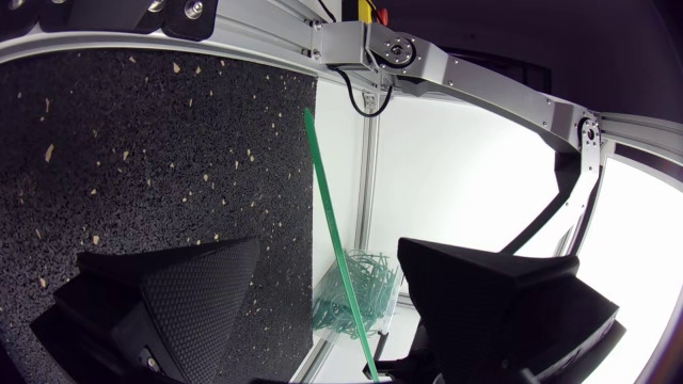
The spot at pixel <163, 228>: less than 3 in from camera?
no
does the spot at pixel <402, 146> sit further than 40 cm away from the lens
yes
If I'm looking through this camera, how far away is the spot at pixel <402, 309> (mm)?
Around 783 mm.
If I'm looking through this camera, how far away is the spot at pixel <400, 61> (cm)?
Somewhere near 24.3 cm.
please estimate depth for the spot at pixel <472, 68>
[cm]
Estimated at 23.0 cm.
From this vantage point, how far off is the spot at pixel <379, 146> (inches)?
Its depth is about 28.5 in.
